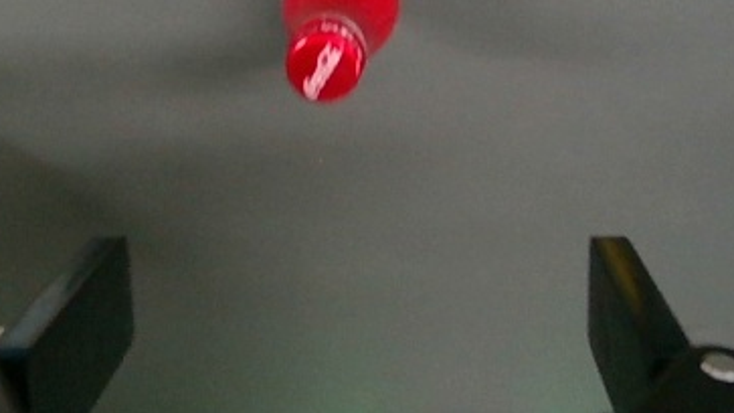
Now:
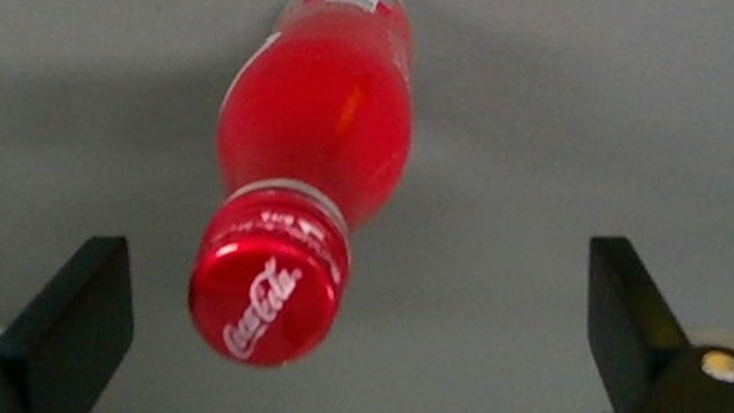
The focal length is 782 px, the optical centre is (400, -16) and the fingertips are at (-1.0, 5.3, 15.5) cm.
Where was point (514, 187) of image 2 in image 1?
[477, 60]
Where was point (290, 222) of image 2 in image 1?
[336, 28]
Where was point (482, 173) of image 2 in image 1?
[454, 49]
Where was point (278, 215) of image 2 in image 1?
[329, 25]
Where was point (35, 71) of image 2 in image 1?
out of view
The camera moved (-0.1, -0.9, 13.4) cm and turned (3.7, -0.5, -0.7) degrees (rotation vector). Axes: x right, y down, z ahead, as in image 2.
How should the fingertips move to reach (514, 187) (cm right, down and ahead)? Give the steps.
Match in image 1: (477, 60)
Lens distortion: small
Corrected for the turn = (477, 60) rotated by (-3.7, 0.5, 0.7) degrees = (483, 112)
Shift in y = 112 - 187 = -75 px
Pixels from centre = 112 - (-16) = 128 px
Depth = (focal length · move down - pixels from centre · move ahead) / shift = (782 · (-0.9) - 128 · 13.4) / (-75) = (-703.8 - 1715.2) / (-75) = -2419 / (-75) = 32.3 cm
Right of the camera = (x - centre x) · depth / focal length = (514 - 400) · 32.3 / 782 = 4.7 cm
Down from the camera = (y - centre y) · depth / focal length = (187 - (-16)) · 32.3 / 782 = 8.4 cm
From the fingertips = (right, down, depth) - fingertips = (4.7, 8.4, 32.3) - (-1.0, 5.3, 15.5) = (5.7, 3.1, 16.8) cm
Would the fingertips close on that exact spot? no
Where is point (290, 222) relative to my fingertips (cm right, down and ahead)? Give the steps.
Match in image 1: (336, 28)
Lens distortion: small
Corrected for the turn = (336, 28) rotated by (-3.7, 0.5, 0.7) degrees = (342, 78)
Shift in y = 78 - 222 = -144 px
Pixels from centre = 78 - (-16) = 94 px
Depth = (focal length · move down - pixels from centre · move ahead) / shift = (782 · (-0.9) - 94 · 13.4) / (-144) = (-703.8 - 1259.6) / (-144) = -1963.4 / (-144) = 13.6 cm
Right of the camera = (x - centre x) · depth / focal length = (290 - 400) · 13.6 / 782 = -1.9 cm
Down from the camera = (y - centre y) · depth / focal length = (222 - (-16)) · 13.6 / 782 = 4.1 cm
From the fingertips = (right, down, depth) - fingertips = (-1.9, 4.1, 13.6) - (-1.0, 5.3, 15.5) = (-0.9, -1.2, -1.9) cm
Would the fingertips close on that exact spot? maybe
